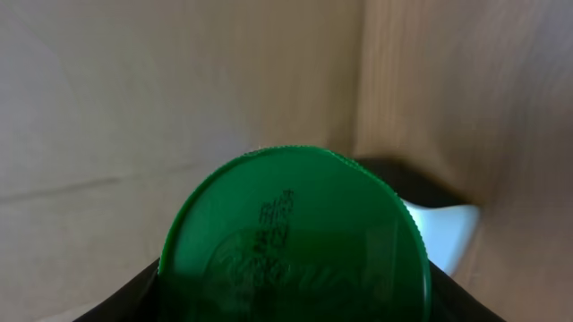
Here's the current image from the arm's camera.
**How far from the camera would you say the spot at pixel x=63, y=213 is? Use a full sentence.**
The depth of the spot at pixel x=63, y=213 is 9.9 inches.

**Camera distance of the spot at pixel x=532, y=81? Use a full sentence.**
The spot at pixel x=532, y=81 lies at roughly 7.0 inches from the camera.

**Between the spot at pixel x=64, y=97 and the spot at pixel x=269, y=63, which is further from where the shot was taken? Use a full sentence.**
Looking at the spot at pixel x=269, y=63 and the spot at pixel x=64, y=97, the one further back is the spot at pixel x=269, y=63.

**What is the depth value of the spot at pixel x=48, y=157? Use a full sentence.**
The depth of the spot at pixel x=48, y=157 is 9.1 inches.

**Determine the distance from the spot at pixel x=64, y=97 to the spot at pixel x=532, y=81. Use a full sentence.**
The direct distance between the spot at pixel x=64, y=97 and the spot at pixel x=532, y=81 works out to 12.8 inches.

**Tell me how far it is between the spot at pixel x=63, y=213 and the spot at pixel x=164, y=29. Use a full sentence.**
From the spot at pixel x=63, y=213 to the spot at pixel x=164, y=29 it is 7.1 inches.

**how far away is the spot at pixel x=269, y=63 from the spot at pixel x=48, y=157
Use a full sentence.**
The spot at pixel x=48, y=157 and the spot at pixel x=269, y=63 sit about 8.0 inches from each other.

